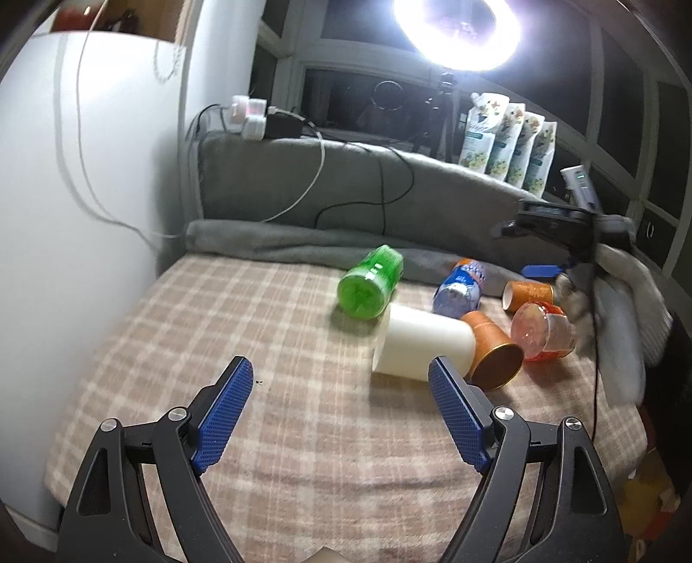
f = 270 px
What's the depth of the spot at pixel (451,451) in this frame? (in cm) 20.2 centimetres.
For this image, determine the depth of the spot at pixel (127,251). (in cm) 31.8 centimetres.
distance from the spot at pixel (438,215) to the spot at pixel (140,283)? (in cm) 53.2 centimetres.
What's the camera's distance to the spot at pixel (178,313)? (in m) 0.299 metres.
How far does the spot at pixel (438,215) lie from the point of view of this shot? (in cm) 43.1 centimetres.
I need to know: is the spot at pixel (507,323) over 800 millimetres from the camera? No.
